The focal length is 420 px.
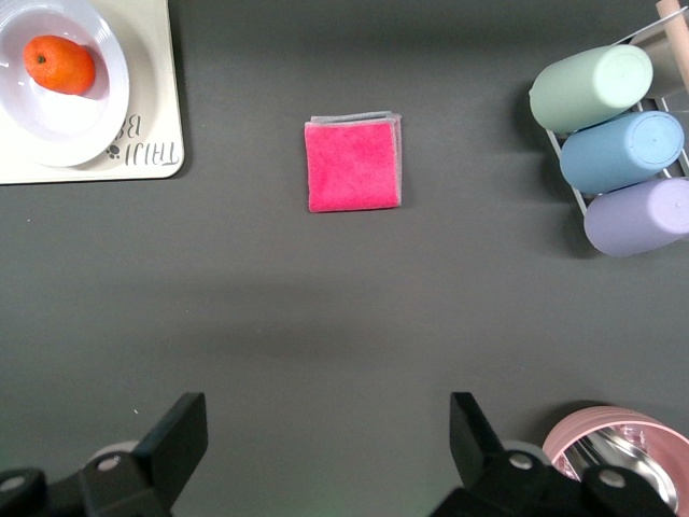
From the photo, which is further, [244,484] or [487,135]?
[244,484]

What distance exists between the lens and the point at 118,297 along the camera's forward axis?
0.63 meters

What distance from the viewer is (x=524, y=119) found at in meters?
0.52

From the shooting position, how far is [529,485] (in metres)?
0.10

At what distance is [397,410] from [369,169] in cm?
35.4

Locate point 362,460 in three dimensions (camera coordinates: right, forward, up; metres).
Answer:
(0.022, 0.643, -0.311)

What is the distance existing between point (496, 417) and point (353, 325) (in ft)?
0.82

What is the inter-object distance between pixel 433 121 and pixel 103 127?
45.0 centimetres

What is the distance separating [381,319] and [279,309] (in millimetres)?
148

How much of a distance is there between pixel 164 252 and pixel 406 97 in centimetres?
40.3

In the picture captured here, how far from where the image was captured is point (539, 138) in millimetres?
520

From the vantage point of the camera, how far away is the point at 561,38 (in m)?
0.49

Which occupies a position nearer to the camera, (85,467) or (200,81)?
(85,467)

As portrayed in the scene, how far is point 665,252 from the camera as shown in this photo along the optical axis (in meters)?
0.53

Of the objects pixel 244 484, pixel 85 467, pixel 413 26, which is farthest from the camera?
pixel 244 484

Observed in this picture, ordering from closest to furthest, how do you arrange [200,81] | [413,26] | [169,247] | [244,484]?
[413,26], [200,81], [169,247], [244,484]

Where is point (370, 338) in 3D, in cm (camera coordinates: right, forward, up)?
(3.3, 60.0, -11.3)

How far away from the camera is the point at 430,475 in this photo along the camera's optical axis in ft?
2.09

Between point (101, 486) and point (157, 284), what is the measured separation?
56.7cm

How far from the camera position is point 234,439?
66.0cm

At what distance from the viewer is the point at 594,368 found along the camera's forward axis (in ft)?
1.89

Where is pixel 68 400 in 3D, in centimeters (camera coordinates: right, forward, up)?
(-45.9, 67.7, -23.0)
